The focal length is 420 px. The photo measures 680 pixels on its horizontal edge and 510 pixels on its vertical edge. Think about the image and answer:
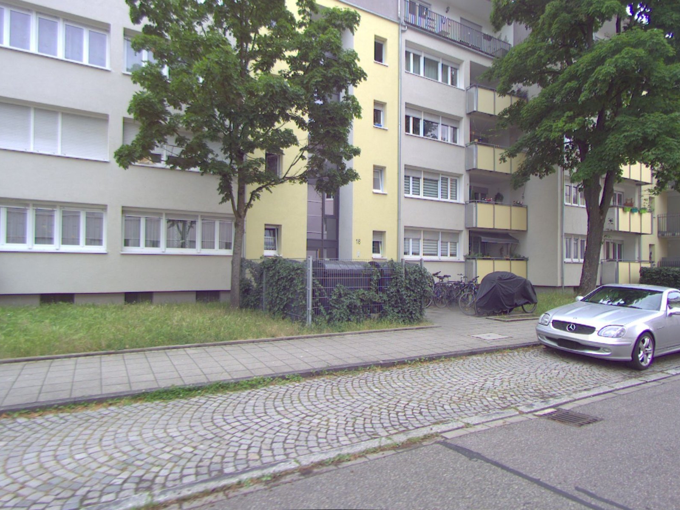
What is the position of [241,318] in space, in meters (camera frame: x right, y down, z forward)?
(-2.05, 1.27, 8.70)

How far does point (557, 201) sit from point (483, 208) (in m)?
3.65

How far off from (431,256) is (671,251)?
63.0 ft

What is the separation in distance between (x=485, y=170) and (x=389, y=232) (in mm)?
6939

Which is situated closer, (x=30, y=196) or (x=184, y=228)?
(x=30, y=196)

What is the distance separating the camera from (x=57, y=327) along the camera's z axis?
21.8ft

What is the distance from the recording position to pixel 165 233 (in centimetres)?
1447

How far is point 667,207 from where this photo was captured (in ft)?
91.8

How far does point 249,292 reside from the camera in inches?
451

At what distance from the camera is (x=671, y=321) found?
7.48 metres

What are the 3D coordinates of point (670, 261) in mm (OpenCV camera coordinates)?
(19654, 376, 25004)

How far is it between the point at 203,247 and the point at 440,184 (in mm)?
12668

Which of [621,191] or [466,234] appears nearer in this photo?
[466,234]

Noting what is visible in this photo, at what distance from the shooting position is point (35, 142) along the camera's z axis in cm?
1238

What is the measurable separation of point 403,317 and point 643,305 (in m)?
4.58

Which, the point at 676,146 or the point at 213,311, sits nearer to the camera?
the point at 213,311

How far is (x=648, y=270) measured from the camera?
2122 cm

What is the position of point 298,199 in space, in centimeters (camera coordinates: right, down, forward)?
(-162, -208, 1640)

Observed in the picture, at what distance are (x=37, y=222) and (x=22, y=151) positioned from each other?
6.51ft

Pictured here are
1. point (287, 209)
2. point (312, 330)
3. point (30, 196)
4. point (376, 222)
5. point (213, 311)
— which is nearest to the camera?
point (312, 330)

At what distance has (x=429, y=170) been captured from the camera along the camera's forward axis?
2032 cm

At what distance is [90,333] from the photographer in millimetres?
6581

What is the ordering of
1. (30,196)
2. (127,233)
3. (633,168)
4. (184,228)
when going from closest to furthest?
(30,196) < (127,233) < (184,228) < (633,168)
